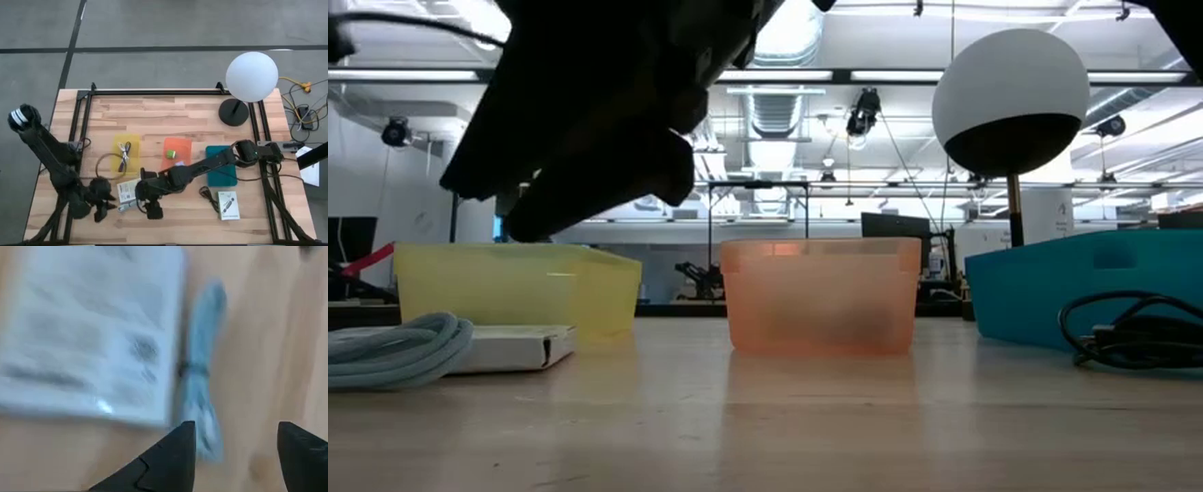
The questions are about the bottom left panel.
the surface at 163,308 to the packet at 85,318 straight line - 4.5 centimetres
the surface at 248,314 to the surface at 180,296 straight line - 6.2 centimetres
the surface at 185,450 to the surface at 294,454 straight line - 3.4 centimetres
the surface at 72,483 to the surface at 232,363 straight line - 12.0 centimetres
the packet at 85,318 camera distance - 15.7 centimetres
depth reading for the surface at 163,308 - 17.5 centimetres
the surface at 248,314 depth from viewpoint - 21.3 centimetres
